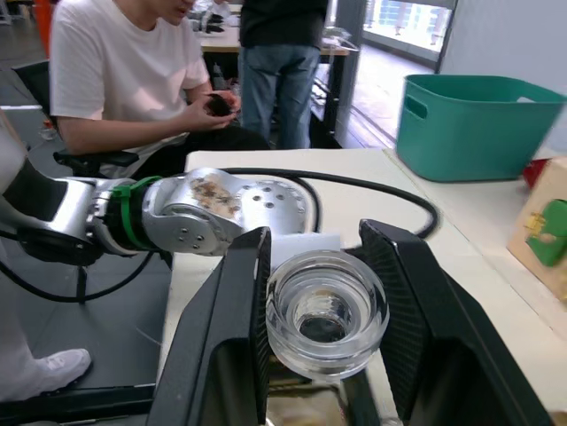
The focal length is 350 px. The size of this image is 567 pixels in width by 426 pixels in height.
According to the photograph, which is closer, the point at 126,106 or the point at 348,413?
the point at 348,413

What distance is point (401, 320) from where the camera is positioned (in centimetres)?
6.9

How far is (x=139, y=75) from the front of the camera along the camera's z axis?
0.897 metres

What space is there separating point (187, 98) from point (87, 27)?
13.77 inches

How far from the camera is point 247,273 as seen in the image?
73mm

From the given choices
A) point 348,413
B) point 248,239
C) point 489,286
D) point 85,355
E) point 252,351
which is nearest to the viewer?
point 252,351

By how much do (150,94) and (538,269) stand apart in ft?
3.057

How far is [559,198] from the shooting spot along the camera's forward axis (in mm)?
372

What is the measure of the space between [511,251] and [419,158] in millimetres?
217

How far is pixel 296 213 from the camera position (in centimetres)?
25.0

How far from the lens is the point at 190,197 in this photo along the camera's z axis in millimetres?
248

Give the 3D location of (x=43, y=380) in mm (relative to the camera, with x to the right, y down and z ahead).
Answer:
(-664, 472, 947)

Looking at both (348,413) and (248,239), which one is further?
(348,413)

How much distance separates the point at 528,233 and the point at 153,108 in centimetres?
89.8

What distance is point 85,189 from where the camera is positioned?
287 mm

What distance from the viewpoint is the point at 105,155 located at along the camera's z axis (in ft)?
2.856

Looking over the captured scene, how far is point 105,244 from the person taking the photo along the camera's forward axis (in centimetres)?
27.8

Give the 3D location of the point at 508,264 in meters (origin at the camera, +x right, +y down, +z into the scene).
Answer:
(0.290, 0.069, 0.438)

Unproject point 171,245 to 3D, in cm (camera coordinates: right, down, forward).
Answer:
(-8.6, 2.7, 26.5)

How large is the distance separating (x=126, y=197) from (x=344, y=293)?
235 millimetres

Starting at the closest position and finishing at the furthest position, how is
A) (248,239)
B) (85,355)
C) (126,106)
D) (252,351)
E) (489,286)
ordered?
(252,351), (248,239), (489,286), (126,106), (85,355)

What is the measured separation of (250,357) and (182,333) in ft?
0.043
